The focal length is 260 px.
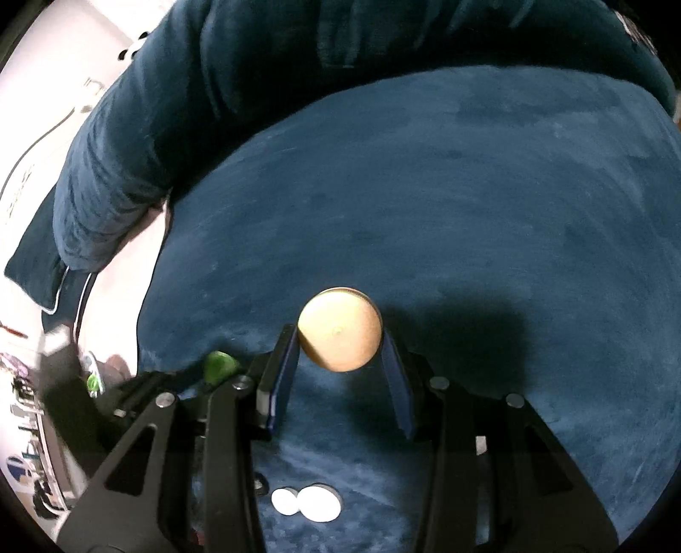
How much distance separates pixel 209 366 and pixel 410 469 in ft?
0.591

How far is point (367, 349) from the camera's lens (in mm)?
112

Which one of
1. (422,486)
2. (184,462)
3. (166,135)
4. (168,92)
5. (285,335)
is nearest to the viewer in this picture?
(184,462)

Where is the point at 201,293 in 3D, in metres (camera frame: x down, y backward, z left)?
(0.029, -0.314, 0.177)

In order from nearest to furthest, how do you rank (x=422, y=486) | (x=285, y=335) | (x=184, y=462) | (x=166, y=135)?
(x=184, y=462), (x=285, y=335), (x=422, y=486), (x=166, y=135)

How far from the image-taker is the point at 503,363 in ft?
0.499

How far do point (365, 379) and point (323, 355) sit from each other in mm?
94

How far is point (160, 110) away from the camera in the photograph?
26.1 centimetres

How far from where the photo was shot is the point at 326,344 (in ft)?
0.374

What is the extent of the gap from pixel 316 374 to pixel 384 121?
29.3 centimetres

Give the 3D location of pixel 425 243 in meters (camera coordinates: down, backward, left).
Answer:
(-0.025, -0.216, -0.077)

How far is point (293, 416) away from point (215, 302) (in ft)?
0.560

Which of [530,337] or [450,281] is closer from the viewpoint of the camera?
[530,337]

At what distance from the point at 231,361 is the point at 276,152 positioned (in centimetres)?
29.0

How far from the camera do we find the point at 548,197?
174mm

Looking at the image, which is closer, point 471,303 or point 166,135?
point 471,303

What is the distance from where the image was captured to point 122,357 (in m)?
0.364

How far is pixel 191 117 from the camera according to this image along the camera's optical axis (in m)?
0.295

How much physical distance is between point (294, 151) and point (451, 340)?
0.303 metres

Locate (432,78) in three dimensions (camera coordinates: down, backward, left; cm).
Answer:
(-27.3, -27.7, -13.6)

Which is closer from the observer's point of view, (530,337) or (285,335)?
(285,335)

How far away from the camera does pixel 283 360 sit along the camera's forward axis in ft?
0.312

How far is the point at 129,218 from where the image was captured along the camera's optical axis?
0.438 meters
